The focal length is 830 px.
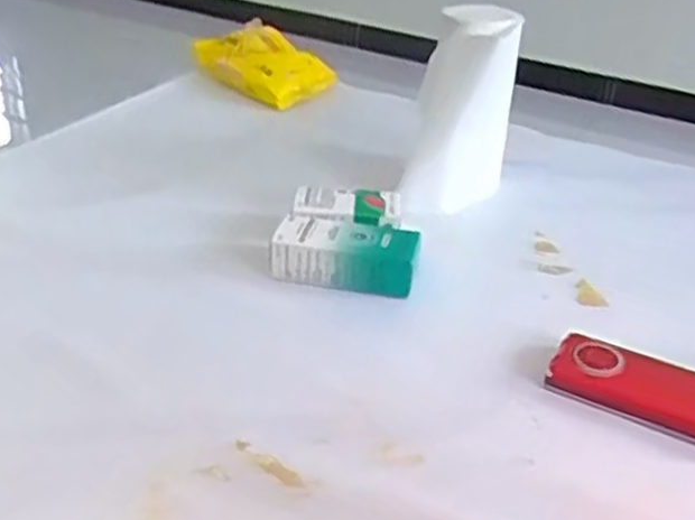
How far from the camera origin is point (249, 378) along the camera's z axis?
49.7 cm

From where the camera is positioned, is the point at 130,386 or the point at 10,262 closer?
the point at 130,386

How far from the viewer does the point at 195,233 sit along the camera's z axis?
63.7cm

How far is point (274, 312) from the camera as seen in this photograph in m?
0.541

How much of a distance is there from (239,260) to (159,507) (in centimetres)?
21.2

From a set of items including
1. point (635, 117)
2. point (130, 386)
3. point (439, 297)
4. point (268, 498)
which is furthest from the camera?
point (635, 117)

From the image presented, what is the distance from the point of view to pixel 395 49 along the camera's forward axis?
4.193ft

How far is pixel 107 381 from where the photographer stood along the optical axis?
49.6 centimetres

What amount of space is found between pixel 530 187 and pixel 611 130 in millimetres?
633

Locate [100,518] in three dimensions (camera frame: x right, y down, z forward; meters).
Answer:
(-0.125, 0.130, 0.422)

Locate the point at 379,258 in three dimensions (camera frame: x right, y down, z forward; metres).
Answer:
(0.022, -0.001, 0.565)

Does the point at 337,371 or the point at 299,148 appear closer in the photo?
the point at 337,371

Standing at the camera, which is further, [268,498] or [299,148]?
[299,148]

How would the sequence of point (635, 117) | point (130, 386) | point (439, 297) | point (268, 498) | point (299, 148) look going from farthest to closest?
point (635, 117) → point (299, 148) → point (439, 297) → point (130, 386) → point (268, 498)

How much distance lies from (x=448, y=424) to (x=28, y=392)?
243mm

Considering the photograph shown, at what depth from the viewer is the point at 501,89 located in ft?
2.095

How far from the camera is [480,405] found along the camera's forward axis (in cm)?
49.1

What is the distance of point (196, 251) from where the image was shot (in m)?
0.605

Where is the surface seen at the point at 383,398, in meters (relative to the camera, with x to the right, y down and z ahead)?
(0.021, 0.081, 0.487)

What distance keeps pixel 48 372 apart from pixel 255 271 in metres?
0.155

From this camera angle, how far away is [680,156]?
4.161 feet

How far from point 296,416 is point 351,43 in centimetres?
96.7

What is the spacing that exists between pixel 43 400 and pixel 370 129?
16.07 inches
